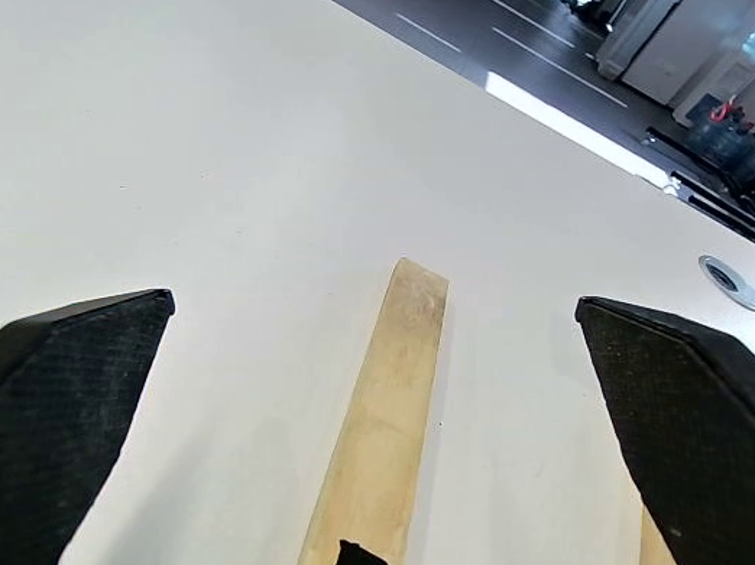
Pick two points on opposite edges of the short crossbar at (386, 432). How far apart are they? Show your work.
True size ≈ 2.7 cm
Endpoints: (344, 419), (423, 443)
Apparent size = √((423 - 344)² + (443 - 419)²) = 83 px
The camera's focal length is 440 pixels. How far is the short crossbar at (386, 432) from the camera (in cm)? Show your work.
Distance from the camera = focal length × true size / apparent size = 440 × 2.7 / 83 = 14.3 cm
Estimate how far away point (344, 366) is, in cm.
16.1
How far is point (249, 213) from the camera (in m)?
0.195
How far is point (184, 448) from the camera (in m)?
0.122
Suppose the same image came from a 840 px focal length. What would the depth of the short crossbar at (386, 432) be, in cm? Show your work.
Distance from the camera = focal length × true size / apparent size = 840 × 2.7 / 83 = 27.3 cm
